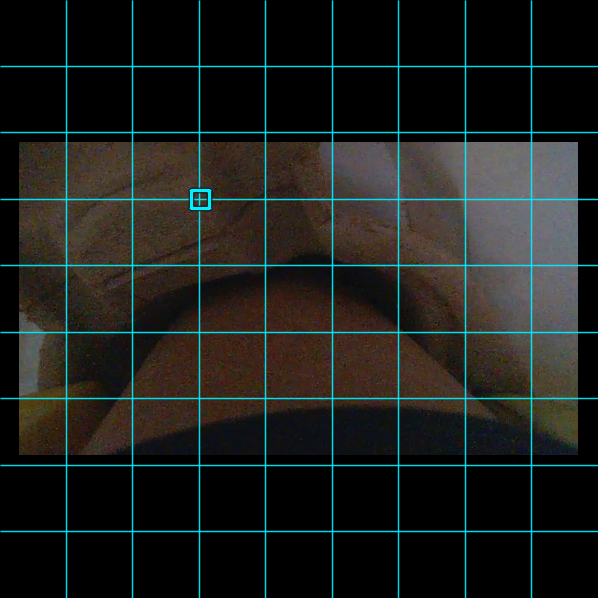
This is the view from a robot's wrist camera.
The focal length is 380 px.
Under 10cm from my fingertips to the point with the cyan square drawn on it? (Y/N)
Y
